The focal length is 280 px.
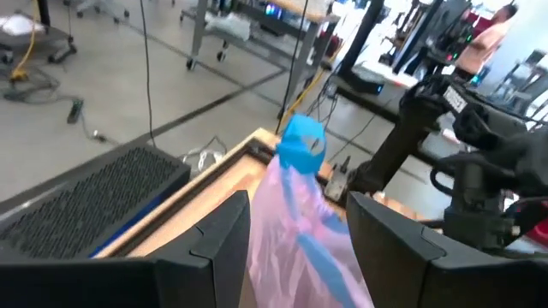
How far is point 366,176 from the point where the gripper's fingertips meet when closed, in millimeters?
711

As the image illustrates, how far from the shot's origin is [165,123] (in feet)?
7.20

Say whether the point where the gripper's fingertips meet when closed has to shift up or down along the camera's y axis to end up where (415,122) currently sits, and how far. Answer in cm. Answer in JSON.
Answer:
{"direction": "up", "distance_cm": 9.8}

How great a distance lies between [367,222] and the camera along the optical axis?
0.08 m

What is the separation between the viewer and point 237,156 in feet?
2.89

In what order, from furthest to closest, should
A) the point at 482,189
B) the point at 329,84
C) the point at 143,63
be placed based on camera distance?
the point at 143,63 > the point at 329,84 > the point at 482,189

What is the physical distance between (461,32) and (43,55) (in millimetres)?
4361

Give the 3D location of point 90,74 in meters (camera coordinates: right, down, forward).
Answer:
(-1.618, -0.713, 2.394)

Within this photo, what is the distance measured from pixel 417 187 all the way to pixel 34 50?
3597 mm

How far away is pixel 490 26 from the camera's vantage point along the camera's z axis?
3259 mm

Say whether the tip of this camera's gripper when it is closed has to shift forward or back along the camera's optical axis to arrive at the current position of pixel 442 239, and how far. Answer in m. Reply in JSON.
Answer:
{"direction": "back", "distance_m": 0.042}

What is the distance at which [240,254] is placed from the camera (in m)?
0.09

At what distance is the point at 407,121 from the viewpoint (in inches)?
25.66

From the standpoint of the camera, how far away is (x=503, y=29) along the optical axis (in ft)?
10.39

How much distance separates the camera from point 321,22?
2.29 meters

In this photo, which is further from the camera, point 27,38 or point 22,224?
point 27,38

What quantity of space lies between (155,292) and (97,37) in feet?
12.27

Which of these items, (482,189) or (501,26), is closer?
(482,189)

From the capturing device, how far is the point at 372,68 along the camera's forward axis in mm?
1164

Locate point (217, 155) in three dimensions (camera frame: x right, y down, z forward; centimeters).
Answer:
(-43.1, -1.0, 206.0)

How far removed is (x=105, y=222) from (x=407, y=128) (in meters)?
0.85

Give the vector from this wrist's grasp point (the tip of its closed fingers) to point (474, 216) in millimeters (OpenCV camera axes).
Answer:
(222, 51, 211)

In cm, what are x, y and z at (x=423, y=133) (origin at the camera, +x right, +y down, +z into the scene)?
(35.0, -5.6, 65.5)

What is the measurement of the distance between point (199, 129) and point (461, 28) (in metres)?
3.28

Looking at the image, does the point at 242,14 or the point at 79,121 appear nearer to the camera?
the point at 79,121

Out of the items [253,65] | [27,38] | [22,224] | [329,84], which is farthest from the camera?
[253,65]

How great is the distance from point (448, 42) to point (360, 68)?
2.94 metres
